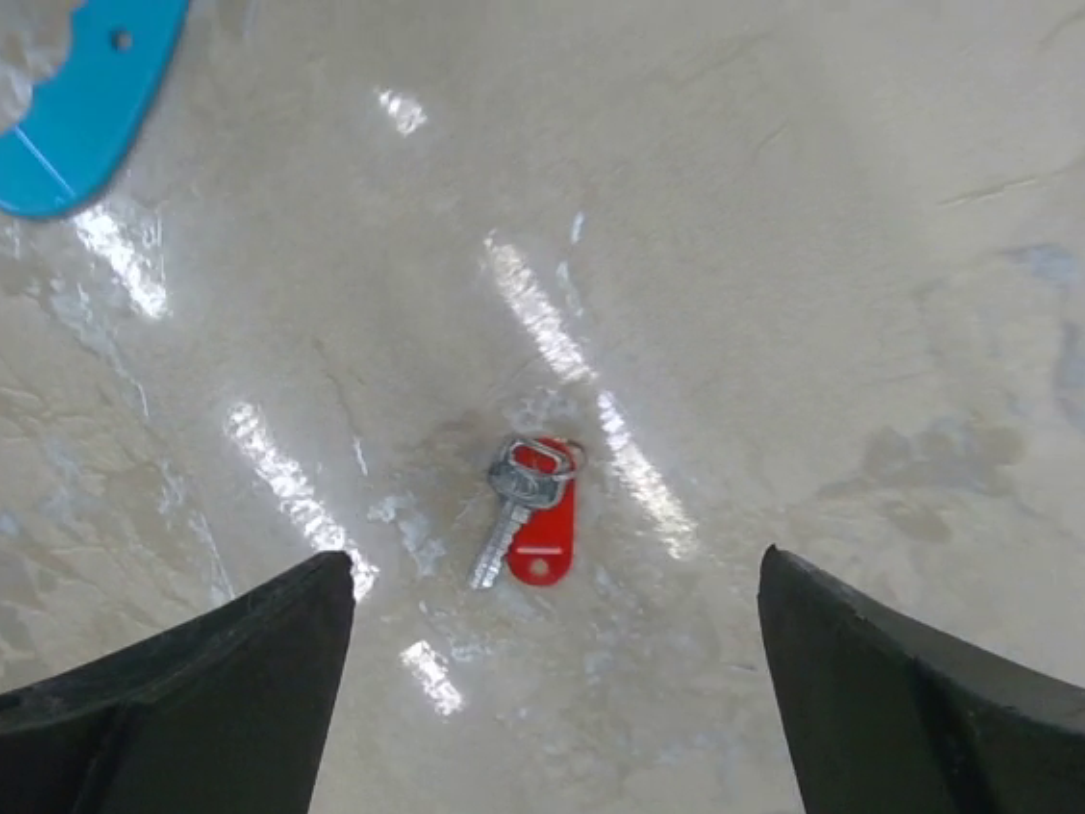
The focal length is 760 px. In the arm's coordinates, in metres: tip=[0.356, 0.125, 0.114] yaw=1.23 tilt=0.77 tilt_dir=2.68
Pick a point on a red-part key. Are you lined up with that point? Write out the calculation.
Red-part key: pixel (539, 553)
Where the gripper would land, going straight down: (518, 494)
Offset right in the picture: about 0.007 m
Offset up in the picture: about -0.019 m
Picture right, in the arm's axes = (cos(yaw), sin(yaw)) = (cos(1.23), sin(1.23)) = (0.334, 0.942)
Picture up, in the arm's axes = (-sin(yaw), cos(yaw)) = (-0.942, 0.334)
Move = offset right * picture right + offset up * picture up = 0.007 * (0.334, 0.942) + (-0.019) * (-0.942, 0.334) = (0.020, 0.000) m
Goal = tip + move = (0.356, 0.125) + (0.020, 0.000) = (0.376, 0.125) m
Distance to move = sqrt(0.020^2 + 0.000^2) = 0.02000 m
Lined up (within 0.02 m)? 0.02000 >= 0.02, so no
